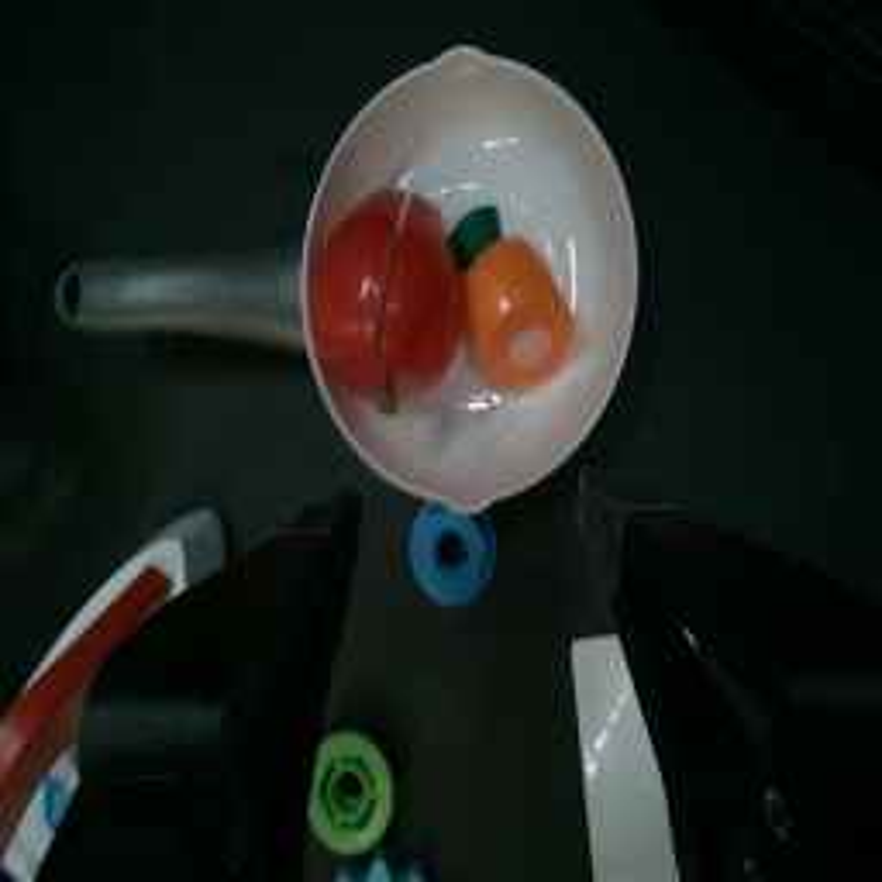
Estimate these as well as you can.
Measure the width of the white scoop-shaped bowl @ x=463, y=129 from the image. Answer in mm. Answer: Around 109 mm across.
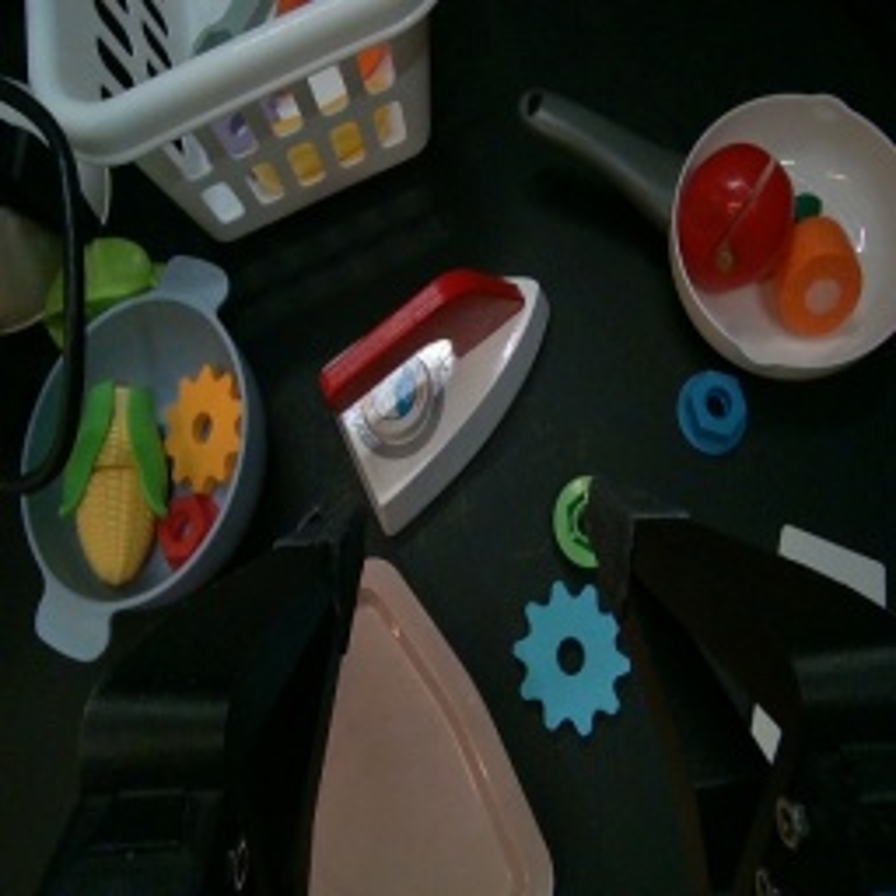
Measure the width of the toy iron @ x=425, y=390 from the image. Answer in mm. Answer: Around 74 mm across.
